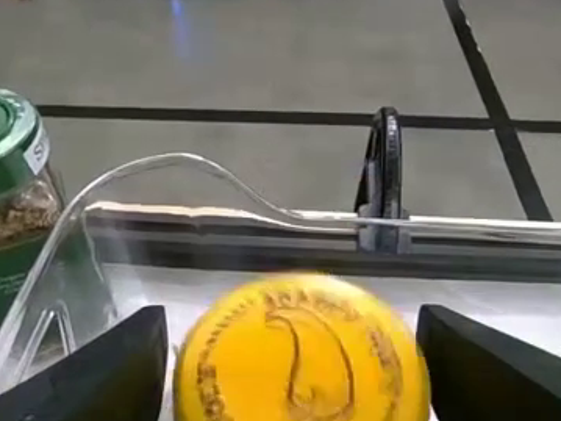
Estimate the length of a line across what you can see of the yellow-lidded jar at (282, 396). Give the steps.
Actual size ~ 4.4 cm
Endpoints: (174, 396), (428, 396)
Size in pixels = 428 - 174 = 254 px
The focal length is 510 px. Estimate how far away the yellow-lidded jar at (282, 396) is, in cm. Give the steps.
Depth = focal length * actual size / size in pixels = 510 * 4.4 / 254 = 8.8 cm
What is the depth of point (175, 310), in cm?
24.3
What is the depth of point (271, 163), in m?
1.63
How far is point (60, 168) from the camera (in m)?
1.63
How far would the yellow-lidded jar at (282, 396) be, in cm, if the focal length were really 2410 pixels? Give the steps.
Depth = focal length * actual size / size in pixels = 2410 * 4.4 / 254 = 41.7 cm
